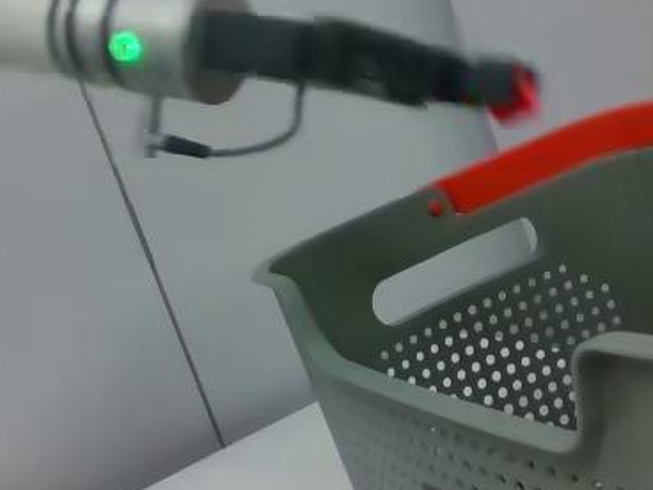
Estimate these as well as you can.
Out of the spot at 96,284 and the spot at 330,311, which is closer in? Answer in a sentence.
Pretty sure it's the spot at 330,311.
distance camera the spot at 472,261
Tell me briefly.
39.5 in from the camera.
What distance separates the spot at 23,370 from the spot at 508,400? Tell me briefly.
Around 16.8 in, point to point.
For this image, is the spot at 529,153 less than 50 in away from the camera? Return a boolean.
true
How much is the distance from the spot at 96,284 to the spot at 472,261? Tell me briefly.
Estimated: 13.6 in.
